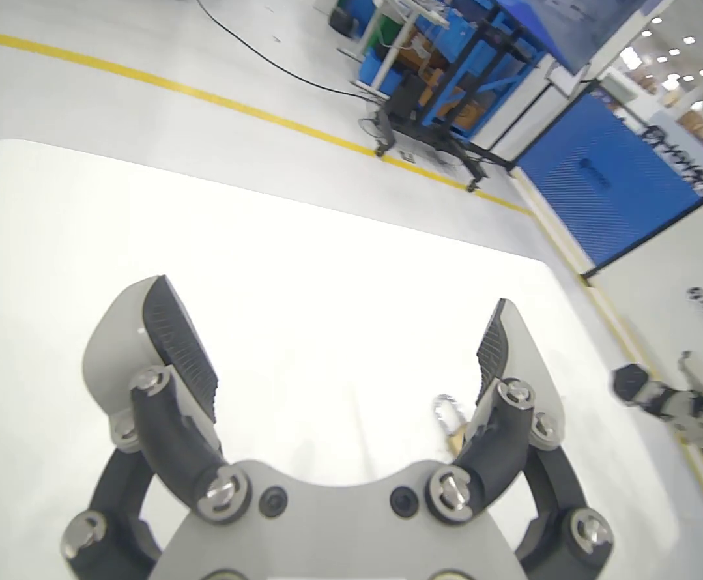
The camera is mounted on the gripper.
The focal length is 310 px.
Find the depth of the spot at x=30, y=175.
26.9cm
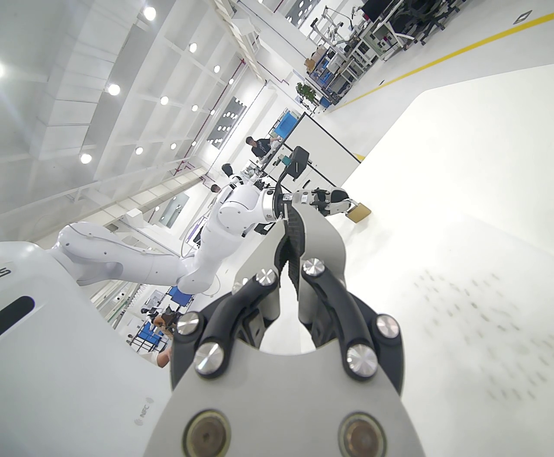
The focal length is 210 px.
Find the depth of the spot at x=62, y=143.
281.8cm
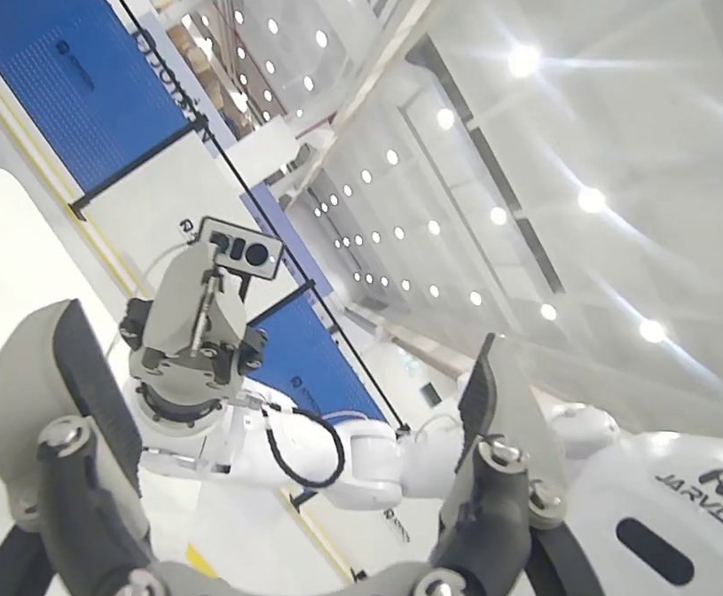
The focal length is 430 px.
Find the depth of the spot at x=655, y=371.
495.0cm
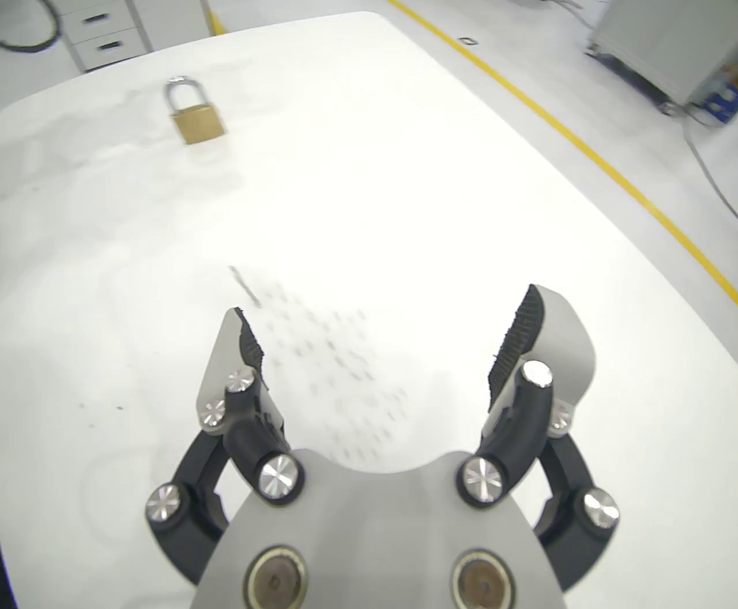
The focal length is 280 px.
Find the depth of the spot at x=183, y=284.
21.6cm
